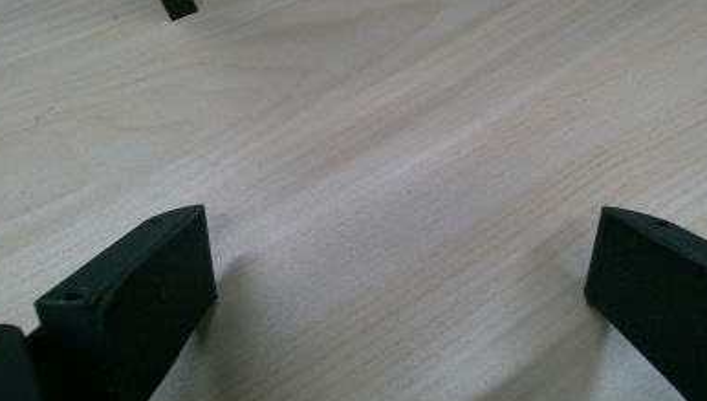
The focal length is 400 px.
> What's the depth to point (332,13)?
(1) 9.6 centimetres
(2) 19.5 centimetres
2
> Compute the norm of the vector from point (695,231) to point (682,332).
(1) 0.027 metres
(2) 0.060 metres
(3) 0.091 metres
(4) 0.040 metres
3
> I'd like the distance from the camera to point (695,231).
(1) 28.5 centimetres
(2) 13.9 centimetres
2
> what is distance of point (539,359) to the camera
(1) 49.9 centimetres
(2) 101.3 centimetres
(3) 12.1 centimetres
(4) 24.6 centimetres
3
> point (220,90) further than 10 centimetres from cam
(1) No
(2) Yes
2
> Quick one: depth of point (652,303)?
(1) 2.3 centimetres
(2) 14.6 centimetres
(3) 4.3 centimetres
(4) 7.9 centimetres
4
